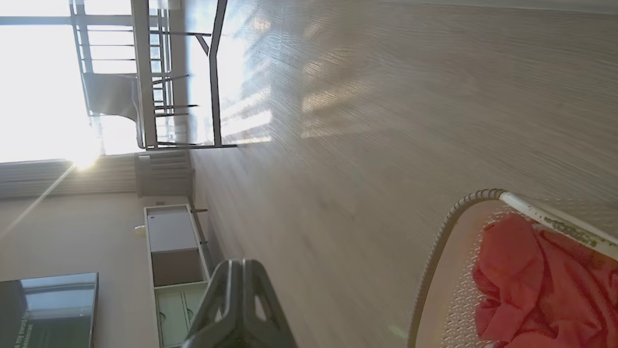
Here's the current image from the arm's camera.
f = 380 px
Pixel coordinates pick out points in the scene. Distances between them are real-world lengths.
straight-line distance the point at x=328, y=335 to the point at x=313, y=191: 1.4 feet
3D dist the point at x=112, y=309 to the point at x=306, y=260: 6.6 feet
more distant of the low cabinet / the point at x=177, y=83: the point at x=177, y=83
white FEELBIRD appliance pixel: white FEELBIRD appliance not found
